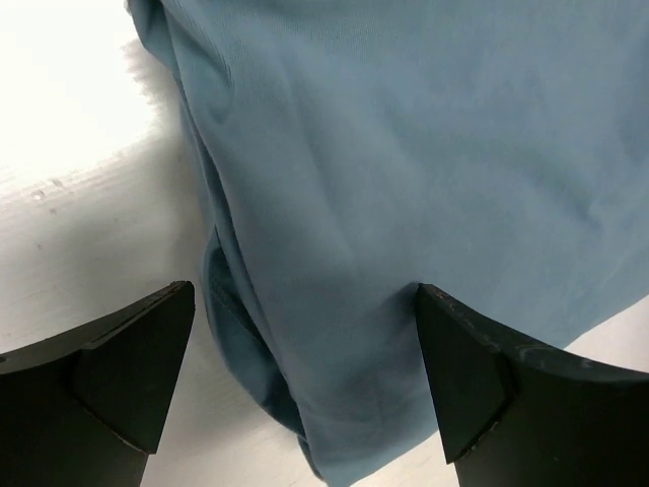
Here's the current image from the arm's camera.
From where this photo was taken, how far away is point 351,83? 13.3 cm.
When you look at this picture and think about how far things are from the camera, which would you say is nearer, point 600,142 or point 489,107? Point 489,107.
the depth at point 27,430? 6.7 cm.
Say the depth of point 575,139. 18.8 cm.
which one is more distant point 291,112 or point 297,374 Point 297,374.
